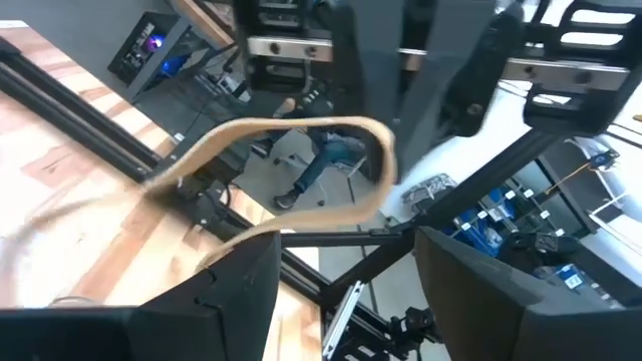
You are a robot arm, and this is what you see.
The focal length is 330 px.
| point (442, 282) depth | 9 cm |
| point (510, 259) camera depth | 68 cm |
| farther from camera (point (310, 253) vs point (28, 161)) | point (310, 253) |
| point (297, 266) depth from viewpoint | 70 cm |
